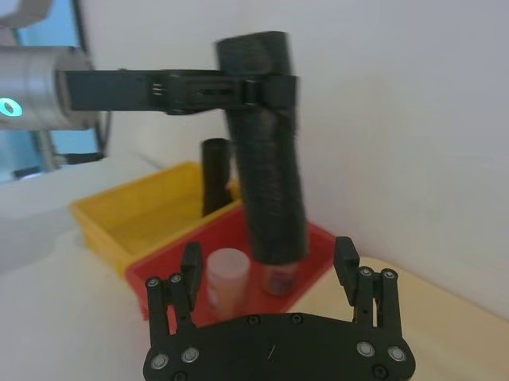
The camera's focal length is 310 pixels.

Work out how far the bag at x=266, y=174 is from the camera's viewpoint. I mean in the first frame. Approximately 21.1 centimetres
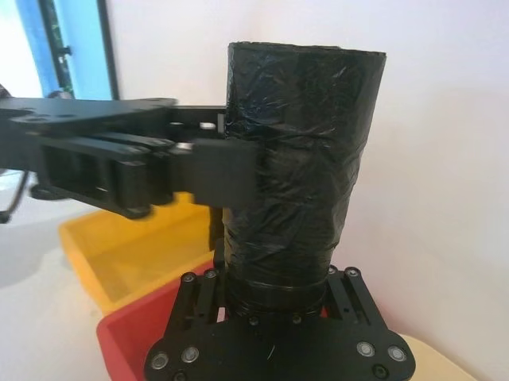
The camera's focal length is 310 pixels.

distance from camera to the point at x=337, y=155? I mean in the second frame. Approximately 9.7 centimetres
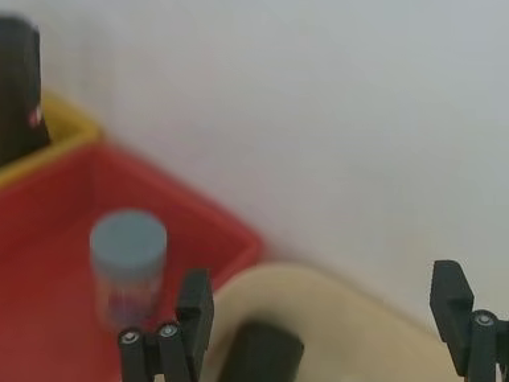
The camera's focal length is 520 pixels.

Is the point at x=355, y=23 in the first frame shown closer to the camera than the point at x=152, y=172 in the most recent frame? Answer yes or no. Yes
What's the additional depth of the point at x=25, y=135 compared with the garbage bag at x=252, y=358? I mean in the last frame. Approximately 6.0 centimetres
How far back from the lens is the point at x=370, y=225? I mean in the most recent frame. Approximately 34.6 centimetres
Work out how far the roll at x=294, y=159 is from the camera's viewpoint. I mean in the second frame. Approximately 9.6 centimetres
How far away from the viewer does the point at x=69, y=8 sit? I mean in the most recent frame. Approximately 41.9 centimetres
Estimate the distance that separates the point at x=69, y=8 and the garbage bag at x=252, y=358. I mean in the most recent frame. Approximately 30.2 centimetres
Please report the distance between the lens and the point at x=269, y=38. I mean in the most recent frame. Approximately 32.8 centimetres
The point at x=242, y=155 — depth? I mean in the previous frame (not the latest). Approximately 9.1 centimetres
